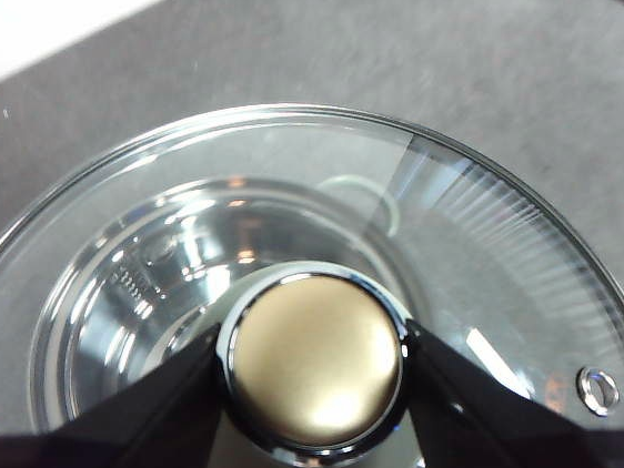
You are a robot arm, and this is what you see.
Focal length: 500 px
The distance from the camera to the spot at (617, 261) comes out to 0.501m.
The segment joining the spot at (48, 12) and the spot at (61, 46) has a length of 0.047m.
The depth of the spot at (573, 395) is 0.187m.
